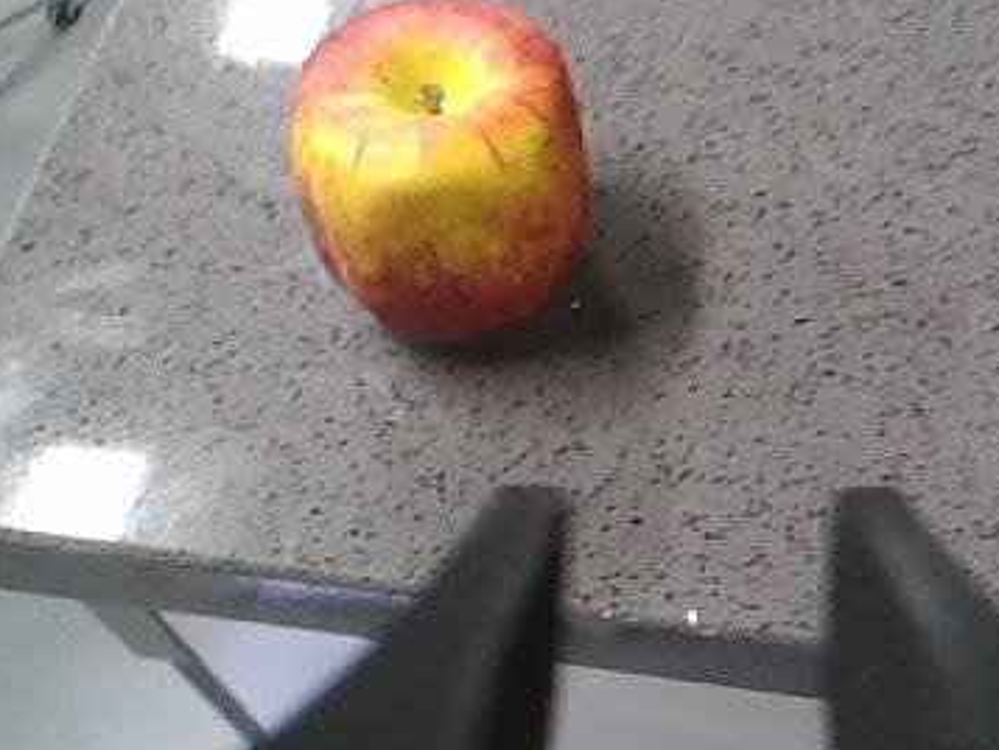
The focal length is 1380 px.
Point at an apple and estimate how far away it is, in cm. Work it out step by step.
Position in the image: (440, 158)
Edges: (298, 190), (582, 145)
Size in the image = √((582 − 298)² + (190 − 145)²) = 288 px
Physical size ≈ 6.3 cm
Distance = focal length × physical size ÷ size in the image = 1380 × 6.3 ÷ 288 = 30.2 cm
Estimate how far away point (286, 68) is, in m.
0.39
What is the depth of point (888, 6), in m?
0.41
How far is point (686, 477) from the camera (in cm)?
32.5
